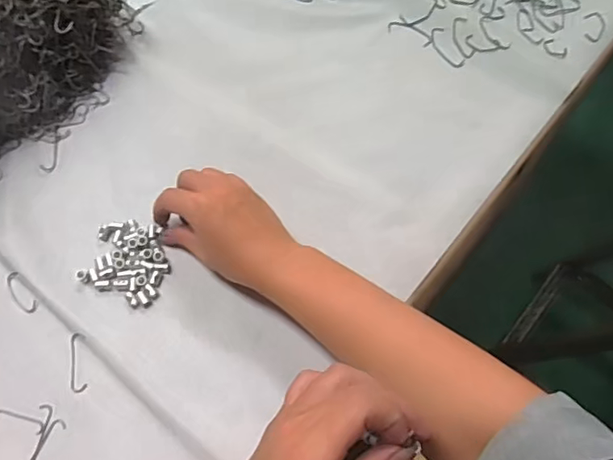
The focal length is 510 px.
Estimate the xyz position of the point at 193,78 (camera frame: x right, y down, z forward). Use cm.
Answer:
(-11.0, -14.6, 49.7)

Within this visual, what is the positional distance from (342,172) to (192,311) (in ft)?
0.604

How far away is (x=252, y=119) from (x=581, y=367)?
43.81 inches

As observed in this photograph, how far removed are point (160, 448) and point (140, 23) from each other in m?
0.394

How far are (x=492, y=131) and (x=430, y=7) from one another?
0.150 m

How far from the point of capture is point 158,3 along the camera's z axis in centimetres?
52.4

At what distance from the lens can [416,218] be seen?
18.05 inches

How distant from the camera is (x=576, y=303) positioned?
3.883 ft

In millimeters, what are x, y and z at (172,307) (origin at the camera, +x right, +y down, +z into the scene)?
(-111, 64, 423)

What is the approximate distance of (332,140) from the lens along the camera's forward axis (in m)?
0.489

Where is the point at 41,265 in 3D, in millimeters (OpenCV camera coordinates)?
(-221, 30, 427)

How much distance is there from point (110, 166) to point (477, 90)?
0.354 m

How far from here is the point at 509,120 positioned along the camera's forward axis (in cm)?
48.7

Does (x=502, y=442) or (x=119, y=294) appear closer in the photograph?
(x=502, y=442)

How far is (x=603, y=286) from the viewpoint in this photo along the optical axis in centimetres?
111.7

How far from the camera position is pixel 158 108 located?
0.480m

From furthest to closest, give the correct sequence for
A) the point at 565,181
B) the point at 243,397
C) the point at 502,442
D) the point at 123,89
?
the point at 565,181 > the point at 123,89 > the point at 243,397 > the point at 502,442

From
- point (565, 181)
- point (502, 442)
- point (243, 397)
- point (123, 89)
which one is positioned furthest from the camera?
point (565, 181)

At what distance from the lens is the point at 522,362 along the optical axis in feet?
4.318

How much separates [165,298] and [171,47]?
251mm

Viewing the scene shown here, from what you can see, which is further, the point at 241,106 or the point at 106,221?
the point at 241,106

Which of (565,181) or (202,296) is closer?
(202,296)

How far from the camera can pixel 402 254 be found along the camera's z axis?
1.453ft
